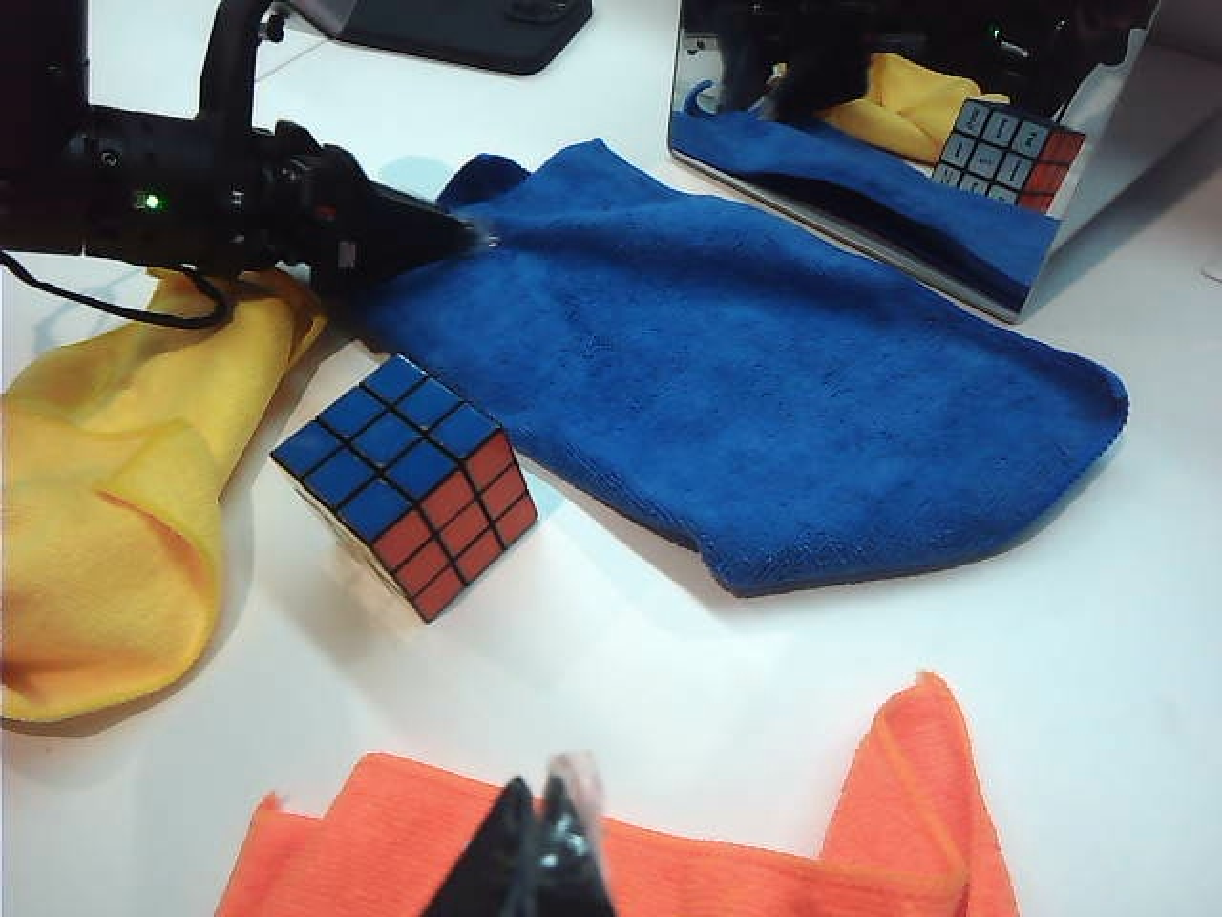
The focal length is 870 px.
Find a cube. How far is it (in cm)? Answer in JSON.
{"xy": [409, 469], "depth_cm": 27.8}
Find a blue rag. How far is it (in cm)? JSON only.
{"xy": [745, 383], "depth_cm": 34.7}
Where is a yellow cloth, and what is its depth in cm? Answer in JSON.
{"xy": [128, 425], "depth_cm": 35.5}
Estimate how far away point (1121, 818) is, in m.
0.25
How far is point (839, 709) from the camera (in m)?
0.27
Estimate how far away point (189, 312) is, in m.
0.38
